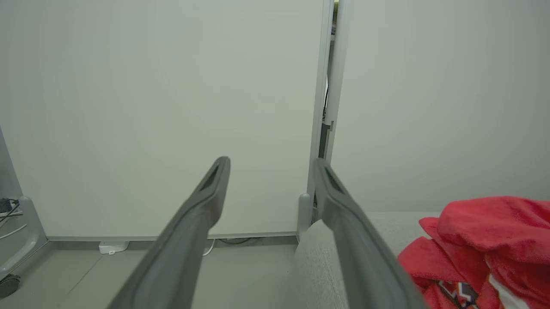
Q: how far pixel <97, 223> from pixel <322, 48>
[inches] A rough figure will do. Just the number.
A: 37
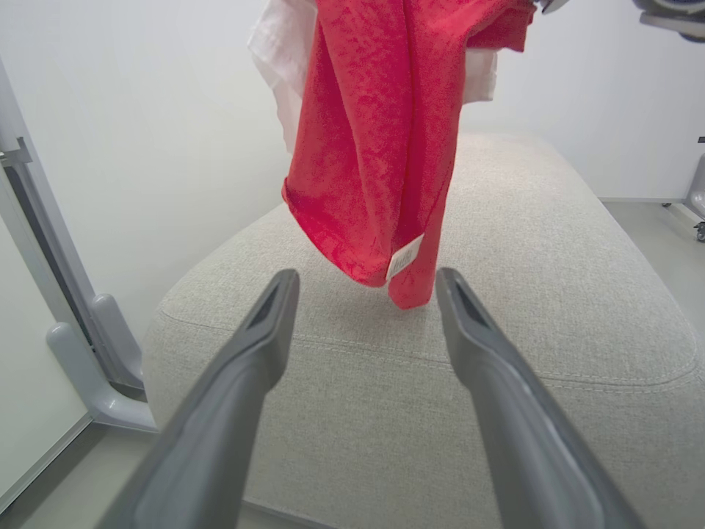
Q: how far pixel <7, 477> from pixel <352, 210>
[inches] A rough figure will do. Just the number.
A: 25
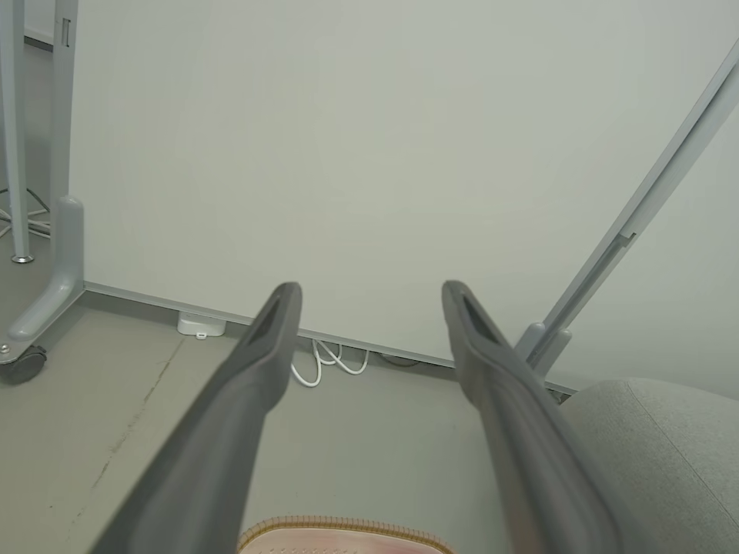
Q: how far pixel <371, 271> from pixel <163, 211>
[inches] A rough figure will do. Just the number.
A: 15
